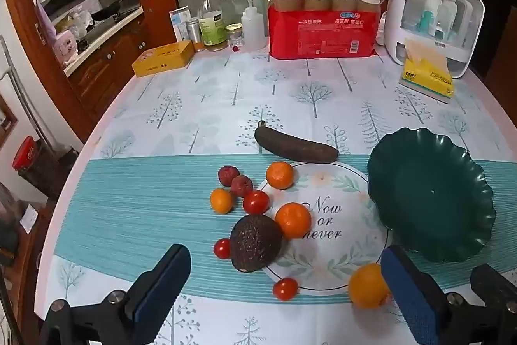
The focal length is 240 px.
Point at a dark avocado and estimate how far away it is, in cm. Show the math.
Pixel: (255, 235)
Opposite edges: (256, 214), (256, 270)
Apparent size = 270 - 214 = 56 px
True size ~ 6.4 cm
Depth = focal length * true size / apparent size = 240 * 6.4 / 56 = 27.4 cm
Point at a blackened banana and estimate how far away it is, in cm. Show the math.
Pixel: (281, 144)
Opposite edges: (254, 132), (333, 161)
Apparent size = sqrt((333 - 254)**2 + (161 - 132)**2) = 84 px
True size ~ 13.3 cm
Depth = focal length * true size / apparent size = 240 * 13.3 / 84 = 38.0 cm
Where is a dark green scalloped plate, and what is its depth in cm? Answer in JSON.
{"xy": [432, 195], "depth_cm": 31.8}
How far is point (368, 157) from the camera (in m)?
0.372
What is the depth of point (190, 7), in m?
0.580
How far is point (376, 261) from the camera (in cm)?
27.8
